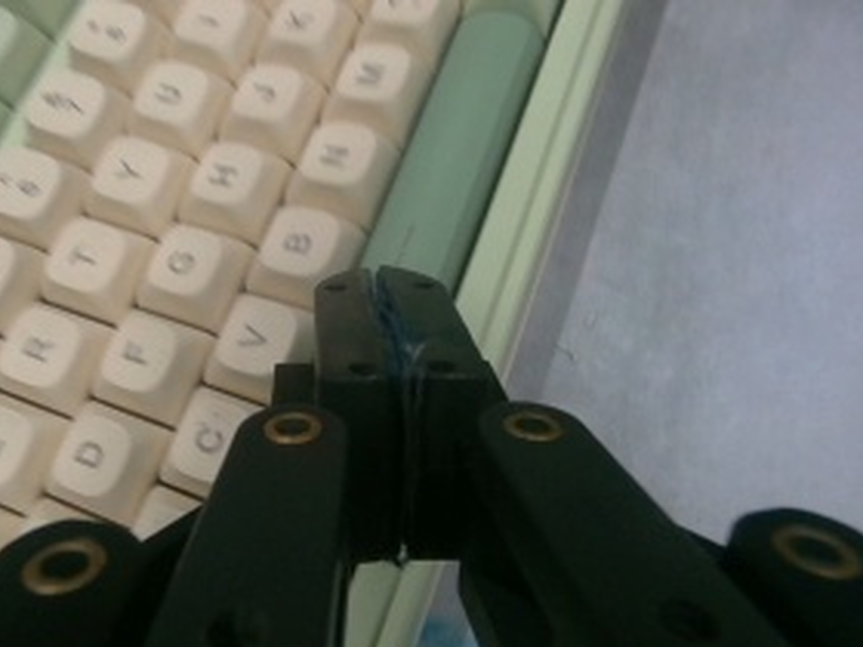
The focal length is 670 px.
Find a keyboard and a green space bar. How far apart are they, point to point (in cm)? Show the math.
Keyboard: pixel (155, 158), depth ≈ 12.8 cm
Green space bar: pixel (426, 223), depth ≈ 11.7 cm
Offset in the image plane ≈ 5.3 cm
Depth offset = 12.8 - 11.7 = 1.1 cm
Distance = √(offset in the image plane² + depth offset²) = √(5.3² + 1.1²) = 5.4 cm
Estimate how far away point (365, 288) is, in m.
0.104
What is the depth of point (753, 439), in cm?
12.2
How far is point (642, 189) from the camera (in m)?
0.142
